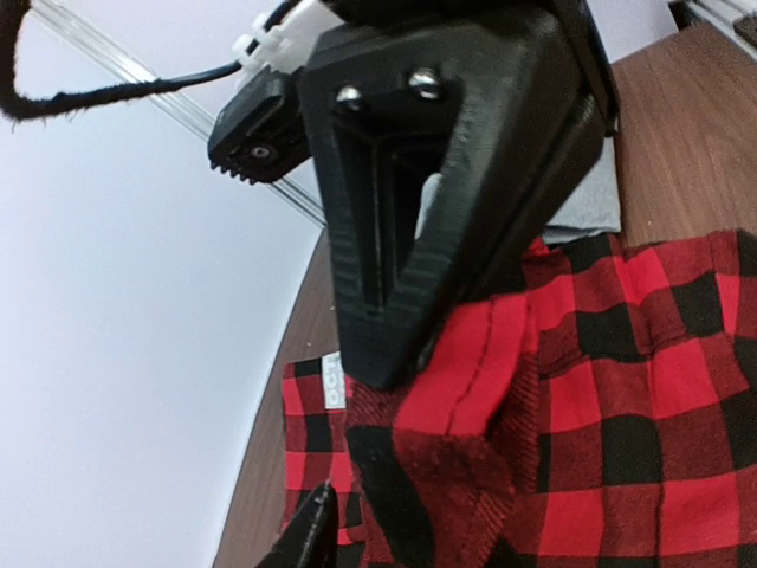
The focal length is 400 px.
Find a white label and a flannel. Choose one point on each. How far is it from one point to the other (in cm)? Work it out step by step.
White label: pixel (332, 402), depth ≈ 35.4 cm
Flannel: pixel (574, 428), depth ≈ 21.6 cm
Offset across the image ≈ 16.5 cm
Depth offset = 35.4 - 21.6 = 13.8 cm
Distance = sqrt(offset across the image^2 + depth offset^2) = sqrt(16.5^2 + 13.8^2) = 21.5 cm
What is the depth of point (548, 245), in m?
0.303
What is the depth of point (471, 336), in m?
0.069
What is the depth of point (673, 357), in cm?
18.8
